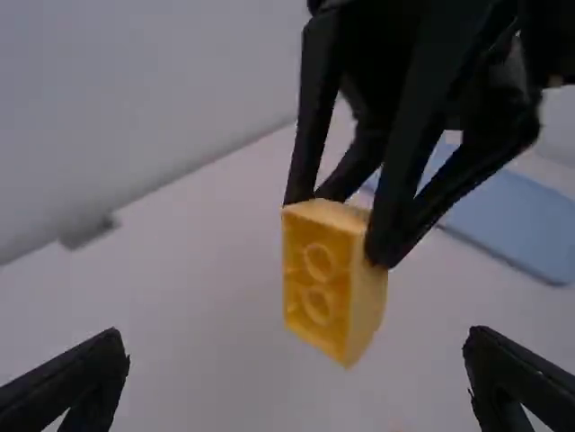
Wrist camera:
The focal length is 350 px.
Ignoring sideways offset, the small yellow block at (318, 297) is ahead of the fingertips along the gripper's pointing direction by 2.0 cm.
